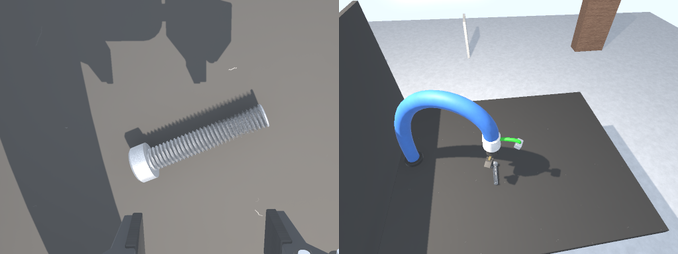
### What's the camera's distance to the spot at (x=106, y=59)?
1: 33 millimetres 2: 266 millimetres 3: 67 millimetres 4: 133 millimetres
2

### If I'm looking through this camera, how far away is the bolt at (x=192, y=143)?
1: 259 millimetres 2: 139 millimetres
1

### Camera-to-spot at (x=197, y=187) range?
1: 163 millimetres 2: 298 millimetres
2

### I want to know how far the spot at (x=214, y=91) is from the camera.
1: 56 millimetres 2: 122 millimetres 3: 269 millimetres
3

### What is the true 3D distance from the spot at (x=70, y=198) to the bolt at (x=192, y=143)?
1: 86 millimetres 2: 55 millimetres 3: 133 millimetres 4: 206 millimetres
3

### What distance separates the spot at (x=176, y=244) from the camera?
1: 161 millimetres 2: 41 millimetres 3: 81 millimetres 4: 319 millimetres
4

